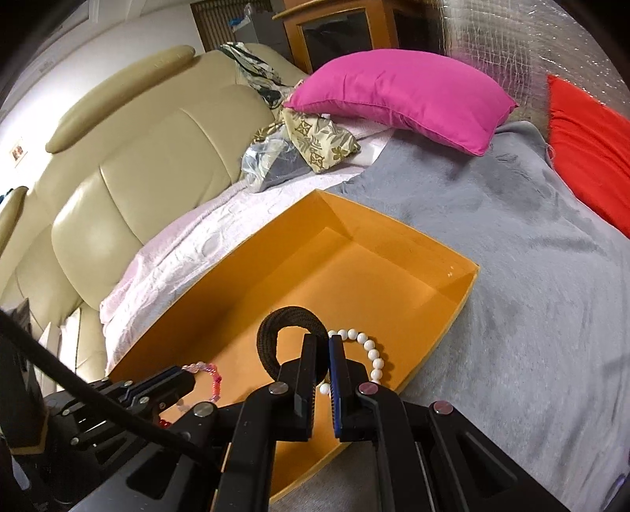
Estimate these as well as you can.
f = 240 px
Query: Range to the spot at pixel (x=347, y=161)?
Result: 0.460 metres
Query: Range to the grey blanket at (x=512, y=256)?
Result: 0.228 metres
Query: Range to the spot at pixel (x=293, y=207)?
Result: 0.260 metres
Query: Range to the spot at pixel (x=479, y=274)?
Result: 0.224 metres
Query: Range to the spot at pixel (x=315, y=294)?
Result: 0.253 metres
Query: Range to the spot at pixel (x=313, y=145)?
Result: 0.432 metres
